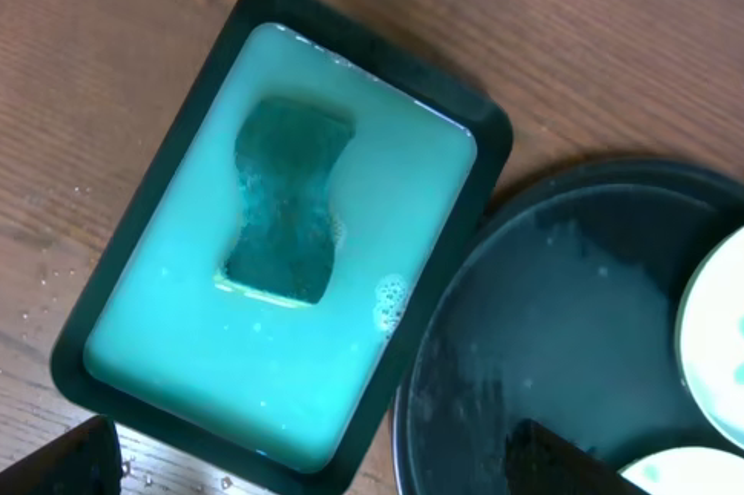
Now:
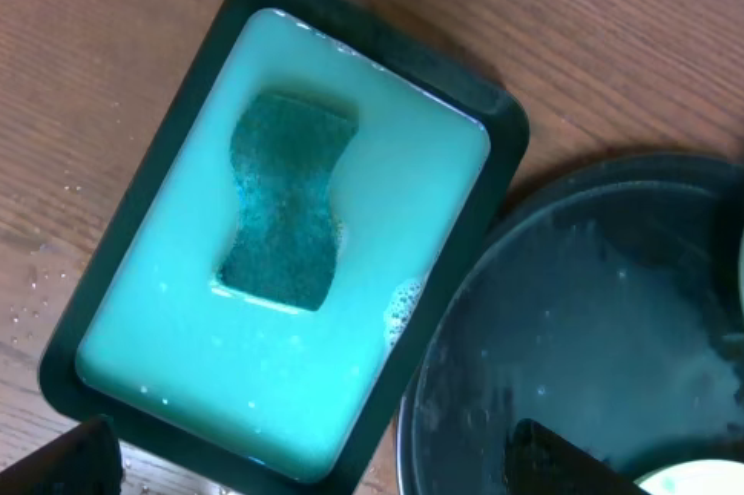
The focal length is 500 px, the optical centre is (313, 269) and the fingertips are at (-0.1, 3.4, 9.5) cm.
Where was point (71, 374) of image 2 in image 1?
[80, 367]
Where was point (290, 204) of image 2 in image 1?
[291, 203]
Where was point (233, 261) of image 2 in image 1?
[238, 256]
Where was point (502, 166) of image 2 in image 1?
[488, 170]
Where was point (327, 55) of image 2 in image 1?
[325, 66]
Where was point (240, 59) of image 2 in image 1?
[243, 68]
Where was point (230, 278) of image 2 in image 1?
[235, 272]
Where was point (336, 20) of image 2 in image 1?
[333, 34]
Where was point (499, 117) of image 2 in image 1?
[484, 123]
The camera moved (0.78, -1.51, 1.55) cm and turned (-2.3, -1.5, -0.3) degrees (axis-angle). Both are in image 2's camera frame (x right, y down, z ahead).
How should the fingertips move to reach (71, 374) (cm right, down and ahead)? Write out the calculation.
Match in image 1: (80, 367)
Lens distortion: small
With the camera's turn undone = (80, 367) rotated by (2.3, 1.5, 0.3) degrees = (97, 344)
Disparity in y = 344 − 374 = -30 px
Pixels from centre = 344 − 269 = 75 px
Depth = (focal length × move down − pixels from centre × move ahead) / disparity = (500 × (-1.51) − 75 × 1.55) / (-30) = (-755 − 116.25) / (-30) = -871.25 / (-30) = 29.0 cm
Right of the camera ≈ -14.2 cm
Down from the camera ≈ 6.2 cm
From the fingertips = (right, down, depth) − fingertips = (-14.2, 6.2, 29.0) − (-0.1, 3.4, 9.5) = (-14.1, 2.8, 19.5) cm
Between the fingers? no
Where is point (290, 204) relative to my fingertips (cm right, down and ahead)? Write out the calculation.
Match in image 1: (291, 203)
Lens distortion: small
With the camera's turn undone = (291, 203) rotated by (2.3, 1.5, 0.3) degrees = (304, 182)
Disparity in y = 182 − 204 = -22 px
Pixels from centre = 182 − 269 = -87 px
Depth = (focal length × move down − pixels from centre × move ahead) / disparity = (500 × (-1.51) − (-87) × 1.55) / (-22) = (-755 − (-134.85)) / (-22) = -620.15 / (-22) = 28.2 cm
Right of the camera = (x − centre x) × depth / focal length = (290 − 313) × 28.2 / 500 = -1.3 cm
Down from the camera = (y − centre y) × depth / focal length = (204 − 269) × 28.2 / 500 = -3.7 cm
From the fingertips = (right, down, depth) − fingertips = (-1.3, -3.7, 28.2) − (-0.1, 3.4, 9.5) = (-1.2, -7.1, 18.7) cm
Between the fingers? no
